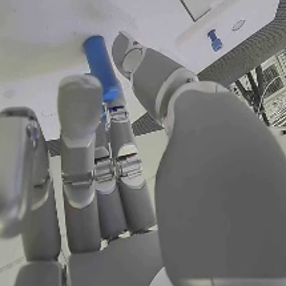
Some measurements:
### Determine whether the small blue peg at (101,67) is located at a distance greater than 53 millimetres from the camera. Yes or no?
Yes

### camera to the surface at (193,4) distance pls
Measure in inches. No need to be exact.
The surface at (193,4) sits about 5 inches away.

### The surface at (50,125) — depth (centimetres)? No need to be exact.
Roughly 24 centimetres from the viewpoint.

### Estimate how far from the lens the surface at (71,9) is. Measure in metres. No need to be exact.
Depth: 0.10 metres.

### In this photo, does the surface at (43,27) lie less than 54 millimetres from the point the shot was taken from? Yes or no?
No

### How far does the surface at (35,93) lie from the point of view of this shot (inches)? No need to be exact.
I'd say 6 inches.

